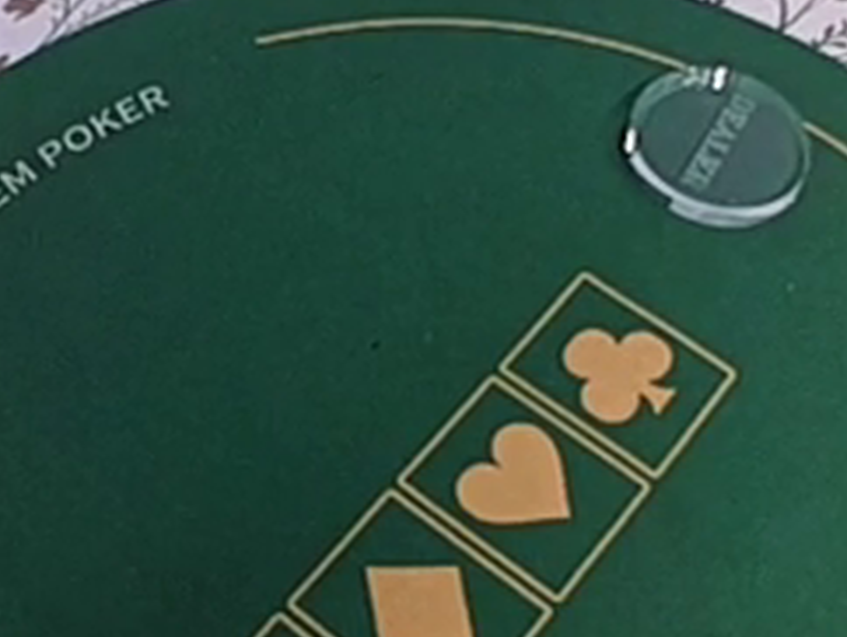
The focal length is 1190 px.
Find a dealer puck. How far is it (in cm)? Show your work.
Position in the image: (719, 145)
Edge pixels: (632, 119), (808, 177)
Size in the image = √((808 - 632)² + (177 - 119)²) = 185 px
Real size ≈ 6.0 cm
Depth = focal length · real size / size in the image = 1190 · 6.0 / 185 = 38.6 cm
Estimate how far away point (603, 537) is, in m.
0.316
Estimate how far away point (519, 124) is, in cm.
38.3
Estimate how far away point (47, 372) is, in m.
0.340
